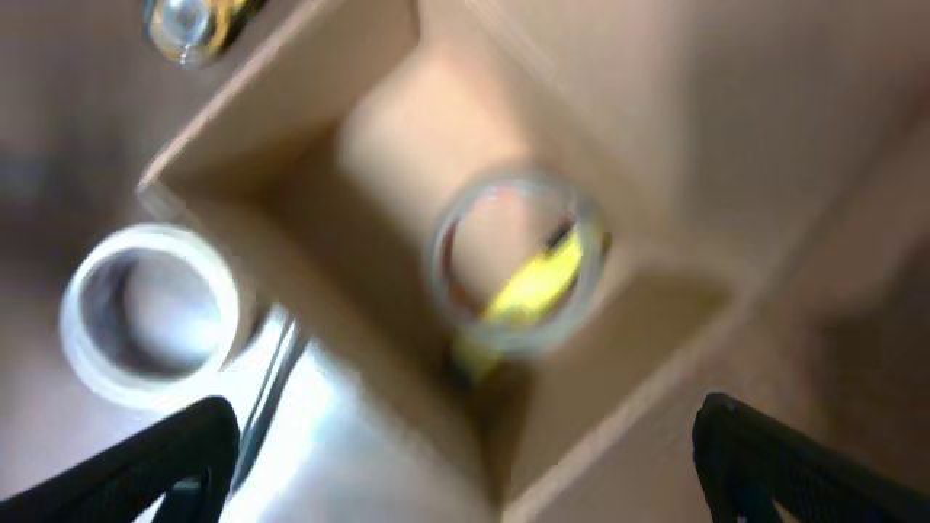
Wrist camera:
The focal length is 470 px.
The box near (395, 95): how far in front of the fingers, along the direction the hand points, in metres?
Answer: 0.200 m.
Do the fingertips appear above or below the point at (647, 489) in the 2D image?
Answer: Above.
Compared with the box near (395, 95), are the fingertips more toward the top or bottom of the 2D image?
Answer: Bottom.
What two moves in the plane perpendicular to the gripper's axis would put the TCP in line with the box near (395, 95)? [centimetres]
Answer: 3.7 cm left, 4.6 cm up.
